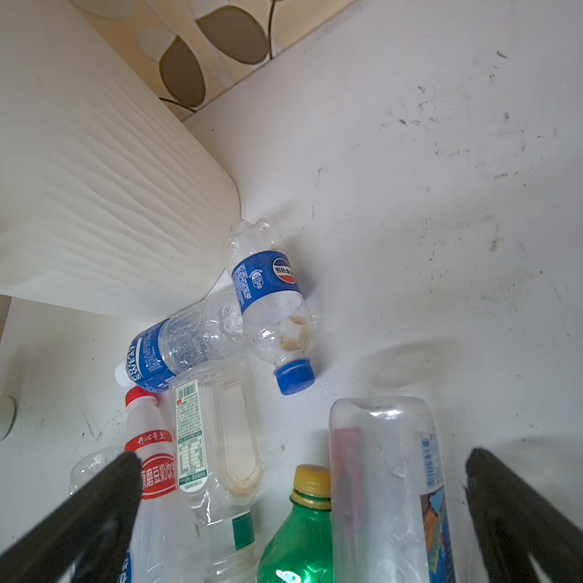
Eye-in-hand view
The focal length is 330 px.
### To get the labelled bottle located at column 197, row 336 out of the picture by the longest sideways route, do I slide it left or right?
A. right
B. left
A

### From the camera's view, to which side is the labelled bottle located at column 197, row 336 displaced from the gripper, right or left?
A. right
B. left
B

